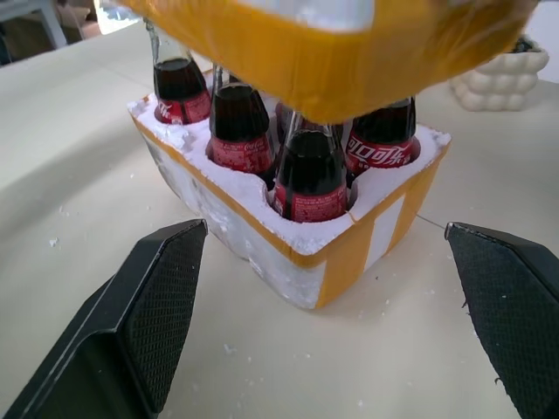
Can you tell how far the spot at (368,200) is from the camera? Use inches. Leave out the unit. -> 9
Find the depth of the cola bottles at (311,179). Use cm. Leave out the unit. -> 21
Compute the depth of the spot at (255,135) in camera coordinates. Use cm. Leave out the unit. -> 26
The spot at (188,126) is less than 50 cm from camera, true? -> yes
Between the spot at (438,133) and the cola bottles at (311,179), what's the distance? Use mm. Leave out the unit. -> 132
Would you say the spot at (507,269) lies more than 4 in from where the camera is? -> no
